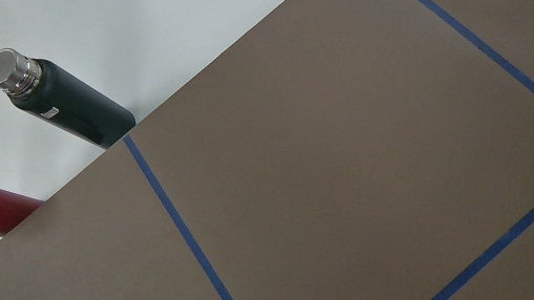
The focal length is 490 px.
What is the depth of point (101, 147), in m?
0.756
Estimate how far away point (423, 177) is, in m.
0.527
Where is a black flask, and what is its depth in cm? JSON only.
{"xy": [39, 88], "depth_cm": 60.2}
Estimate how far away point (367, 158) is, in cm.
55.1
